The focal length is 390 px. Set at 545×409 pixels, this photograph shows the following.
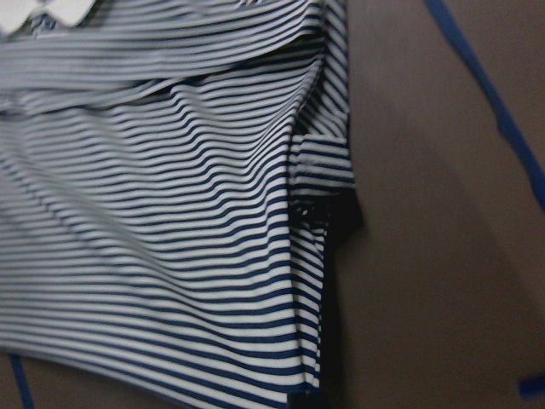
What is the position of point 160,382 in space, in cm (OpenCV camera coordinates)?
(-7.1, 11.2, 24.6)

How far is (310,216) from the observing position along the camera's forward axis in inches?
9.61

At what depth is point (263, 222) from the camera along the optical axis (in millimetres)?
241

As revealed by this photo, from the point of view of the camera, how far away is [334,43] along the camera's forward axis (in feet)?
0.836

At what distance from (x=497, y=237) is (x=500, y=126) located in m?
0.064

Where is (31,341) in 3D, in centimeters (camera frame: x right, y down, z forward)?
(-18.0, 10.2, 29.1)

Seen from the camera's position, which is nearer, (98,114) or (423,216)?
(423,216)

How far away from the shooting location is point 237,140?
10.59 inches

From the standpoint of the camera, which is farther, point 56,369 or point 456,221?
point 56,369

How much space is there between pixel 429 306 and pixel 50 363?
0.280 metres

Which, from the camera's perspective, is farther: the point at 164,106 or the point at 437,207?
the point at 164,106

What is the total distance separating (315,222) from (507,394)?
0.143 meters

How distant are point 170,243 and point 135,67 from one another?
13.4 centimetres

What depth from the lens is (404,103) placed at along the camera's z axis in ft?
0.797

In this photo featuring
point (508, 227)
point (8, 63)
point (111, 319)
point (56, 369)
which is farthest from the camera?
point (8, 63)

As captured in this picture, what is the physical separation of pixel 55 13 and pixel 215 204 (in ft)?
0.703

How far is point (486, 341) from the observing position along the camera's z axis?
8.76 inches

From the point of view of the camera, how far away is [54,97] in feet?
1.026

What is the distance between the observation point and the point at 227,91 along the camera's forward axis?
275 mm

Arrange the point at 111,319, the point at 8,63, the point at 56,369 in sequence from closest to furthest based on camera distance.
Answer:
the point at 111,319 < the point at 56,369 < the point at 8,63

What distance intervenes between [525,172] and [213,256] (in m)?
0.192

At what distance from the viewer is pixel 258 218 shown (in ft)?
0.800

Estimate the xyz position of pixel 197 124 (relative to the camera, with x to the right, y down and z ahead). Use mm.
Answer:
(-53, -54, 273)
